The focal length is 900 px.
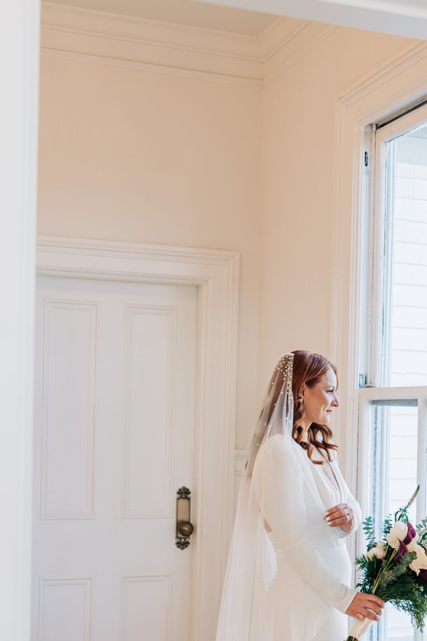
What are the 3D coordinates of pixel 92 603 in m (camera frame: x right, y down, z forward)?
(-0.60, 1.38, 4.28)

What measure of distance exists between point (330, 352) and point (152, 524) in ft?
4.75

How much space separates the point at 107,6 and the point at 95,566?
265cm

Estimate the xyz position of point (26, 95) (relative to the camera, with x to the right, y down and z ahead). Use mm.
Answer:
(-251, -300, 1264)

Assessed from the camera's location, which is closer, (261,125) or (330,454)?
(330,454)

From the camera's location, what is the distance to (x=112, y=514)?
4372 millimetres

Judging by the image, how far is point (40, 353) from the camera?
4.35 m

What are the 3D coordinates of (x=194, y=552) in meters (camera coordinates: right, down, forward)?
(-0.10, 1.18, 4.45)

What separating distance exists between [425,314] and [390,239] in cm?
39

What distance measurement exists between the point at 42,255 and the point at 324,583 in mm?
2332

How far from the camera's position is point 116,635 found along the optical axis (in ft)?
14.1

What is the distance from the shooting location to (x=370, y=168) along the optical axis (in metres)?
3.53

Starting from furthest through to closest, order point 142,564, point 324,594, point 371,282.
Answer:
point 142,564
point 371,282
point 324,594

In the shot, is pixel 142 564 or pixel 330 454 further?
pixel 142 564

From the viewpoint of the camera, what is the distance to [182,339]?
4.56m

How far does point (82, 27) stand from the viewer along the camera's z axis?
445 centimetres

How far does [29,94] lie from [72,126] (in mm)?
3221

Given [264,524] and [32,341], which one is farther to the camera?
[264,524]

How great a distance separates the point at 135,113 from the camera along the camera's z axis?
4.51m

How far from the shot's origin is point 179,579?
443 centimetres

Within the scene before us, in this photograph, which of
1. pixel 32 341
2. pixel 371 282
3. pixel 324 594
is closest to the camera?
pixel 32 341

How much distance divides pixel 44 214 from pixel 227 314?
1.00 meters

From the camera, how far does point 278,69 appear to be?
4.50 metres
